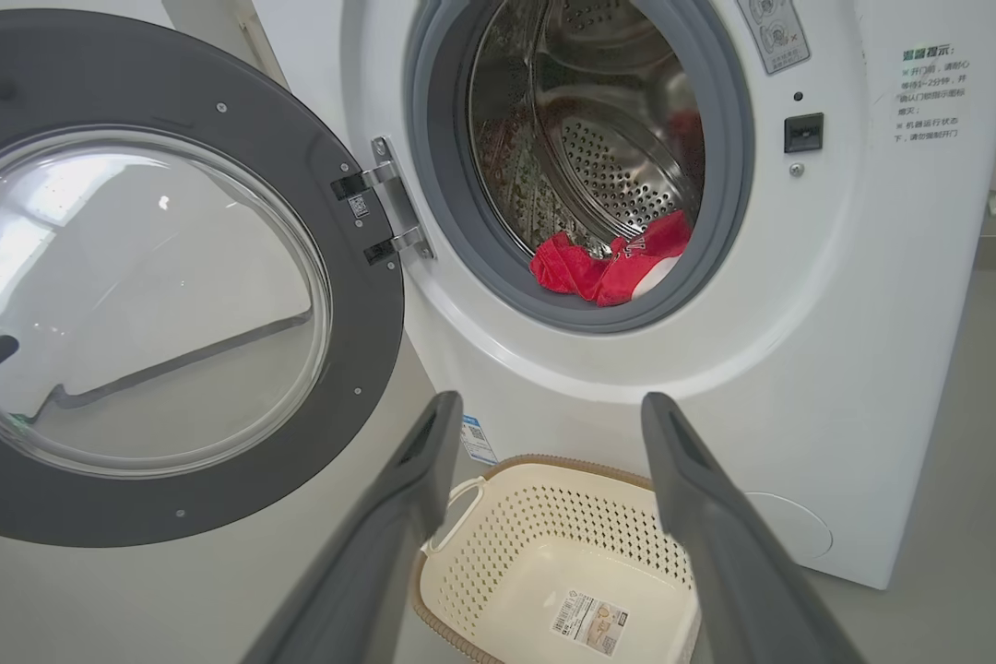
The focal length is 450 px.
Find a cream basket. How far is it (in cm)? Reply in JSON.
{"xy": [556, 563], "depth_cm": 54.6}
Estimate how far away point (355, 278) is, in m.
0.466
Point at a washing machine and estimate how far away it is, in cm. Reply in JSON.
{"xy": [216, 227], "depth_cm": 37.7}
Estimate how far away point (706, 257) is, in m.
0.348
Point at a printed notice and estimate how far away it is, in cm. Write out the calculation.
Pixel: (588, 621)
Edges: (560, 608), (622, 635)
Apparent size = √((622 − 560)² + (635 − 608)²) = 68 px
Actual size ≈ 7.2 cm
Distance = focal length × actual size / apparent size = 450 × 7.2 / 68 = 47.6 cm
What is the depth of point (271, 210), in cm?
40.2
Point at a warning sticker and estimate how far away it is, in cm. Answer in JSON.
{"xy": [486, 453], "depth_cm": 69.2}
